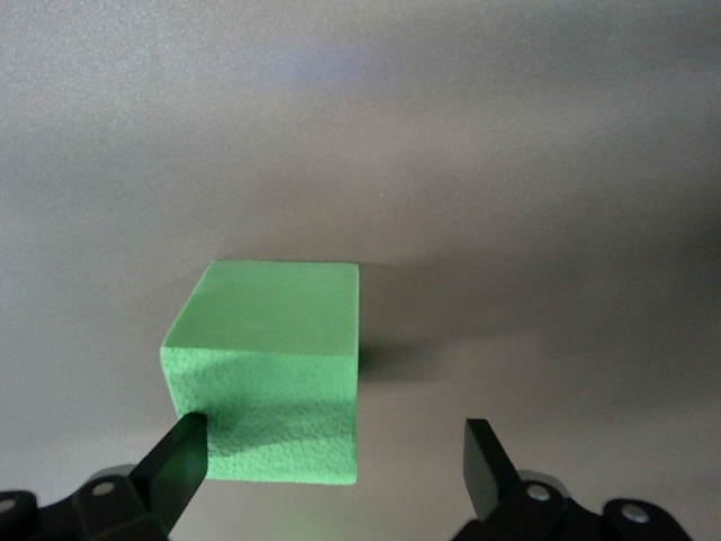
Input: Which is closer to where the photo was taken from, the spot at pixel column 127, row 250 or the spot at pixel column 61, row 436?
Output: The spot at pixel column 127, row 250
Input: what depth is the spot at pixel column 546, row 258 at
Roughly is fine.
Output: About 7 in
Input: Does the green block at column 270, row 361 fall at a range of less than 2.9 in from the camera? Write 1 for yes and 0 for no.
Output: 0
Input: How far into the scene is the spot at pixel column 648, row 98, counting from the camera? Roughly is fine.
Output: About 6 in
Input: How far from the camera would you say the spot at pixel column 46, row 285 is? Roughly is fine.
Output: About 7 in
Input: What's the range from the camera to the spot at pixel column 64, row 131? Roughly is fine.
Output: About 6 in
